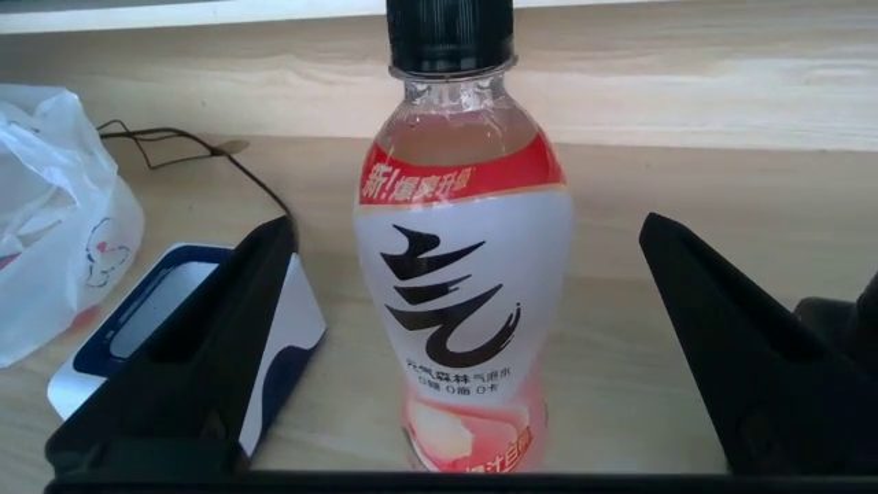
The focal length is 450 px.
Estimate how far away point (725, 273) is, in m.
0.09
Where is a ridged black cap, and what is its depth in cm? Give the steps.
Pixel: (450, 30)
Edges: (388, 39), (512, 39)
Span in the image = 512 - 388 = 124 px
True span ≈ 2.9 cm
Depth = focal length · true span / span in the image = 450 · 2.9 / 124 = 10.5 cm
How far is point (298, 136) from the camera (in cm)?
48.3
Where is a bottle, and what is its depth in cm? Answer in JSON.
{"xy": [460, 179], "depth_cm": 10.8}
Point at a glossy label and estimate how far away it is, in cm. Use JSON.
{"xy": [460, 316], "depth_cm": 12.2}
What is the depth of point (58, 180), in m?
0.36
